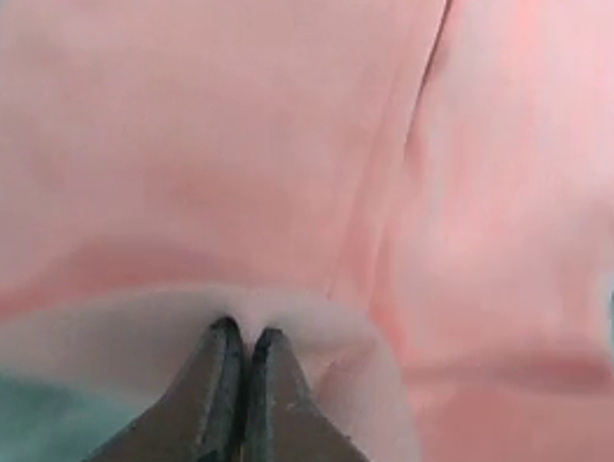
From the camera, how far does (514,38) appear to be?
26.4 centimetres

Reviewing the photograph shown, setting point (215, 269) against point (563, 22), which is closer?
point (215, 269)

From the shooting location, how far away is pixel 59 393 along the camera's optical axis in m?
0.236

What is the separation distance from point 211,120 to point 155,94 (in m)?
0.016

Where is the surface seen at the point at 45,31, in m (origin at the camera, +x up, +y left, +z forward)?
(0.045, 0.058, 0.203)

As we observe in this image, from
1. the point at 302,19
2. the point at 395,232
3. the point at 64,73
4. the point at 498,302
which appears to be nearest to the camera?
the point at 64,73

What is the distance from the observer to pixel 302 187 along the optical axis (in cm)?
24.6

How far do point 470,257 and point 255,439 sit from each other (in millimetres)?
191

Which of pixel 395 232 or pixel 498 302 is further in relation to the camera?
pixel 498 302

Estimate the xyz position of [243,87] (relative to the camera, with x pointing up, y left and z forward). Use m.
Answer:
(0.036, 0.016, 0.229)

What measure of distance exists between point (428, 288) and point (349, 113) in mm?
61

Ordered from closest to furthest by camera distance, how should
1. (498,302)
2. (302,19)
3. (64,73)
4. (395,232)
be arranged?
(64,73) < (302,19) < (395,232) < (498,302)

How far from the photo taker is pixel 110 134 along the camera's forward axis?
21.6 cm

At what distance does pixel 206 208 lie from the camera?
0.766 feet

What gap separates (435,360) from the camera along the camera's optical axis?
278 mm

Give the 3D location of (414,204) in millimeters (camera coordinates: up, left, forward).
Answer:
(8, -31, 262)

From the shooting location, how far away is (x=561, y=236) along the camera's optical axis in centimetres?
30.0

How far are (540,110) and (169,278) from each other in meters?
0.125

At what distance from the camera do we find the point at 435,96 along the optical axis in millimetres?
256

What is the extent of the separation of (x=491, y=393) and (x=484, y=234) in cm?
4.8

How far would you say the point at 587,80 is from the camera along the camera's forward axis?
0.939 feet

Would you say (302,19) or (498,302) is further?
(498,302)

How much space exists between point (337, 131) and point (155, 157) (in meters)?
0.051
